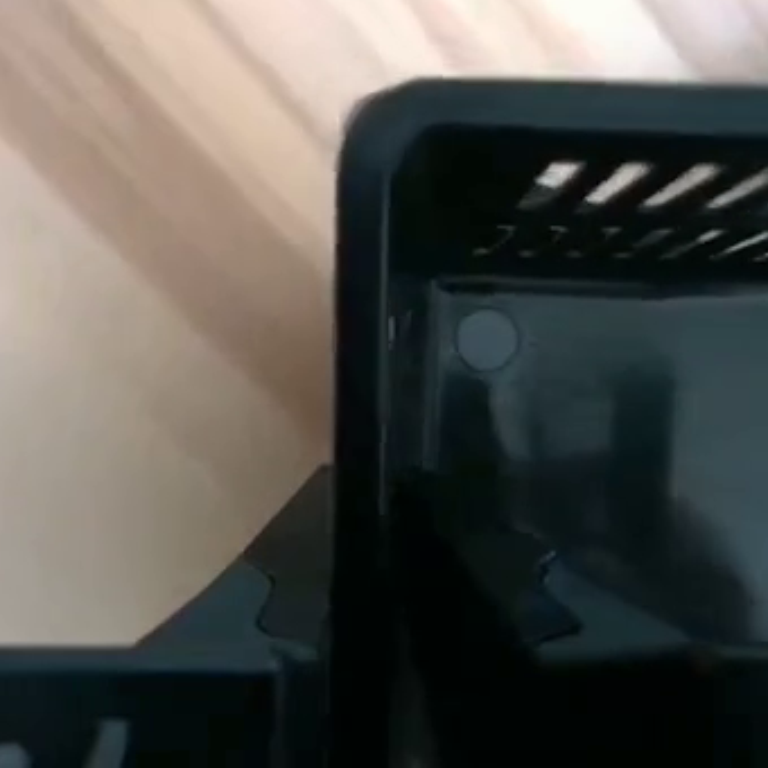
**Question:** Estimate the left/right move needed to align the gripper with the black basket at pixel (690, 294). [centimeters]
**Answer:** It's 6.3 centimeters right.

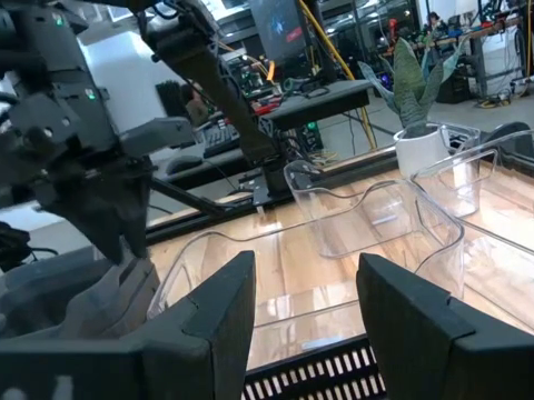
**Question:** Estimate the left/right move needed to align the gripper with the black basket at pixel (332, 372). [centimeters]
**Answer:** It's 3.0 centimeters right.

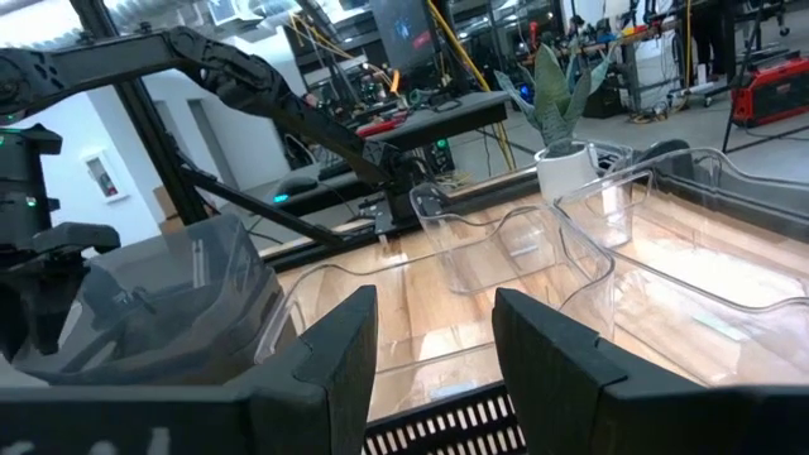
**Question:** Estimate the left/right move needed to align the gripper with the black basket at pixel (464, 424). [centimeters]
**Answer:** It's 3.0 centimeters right.

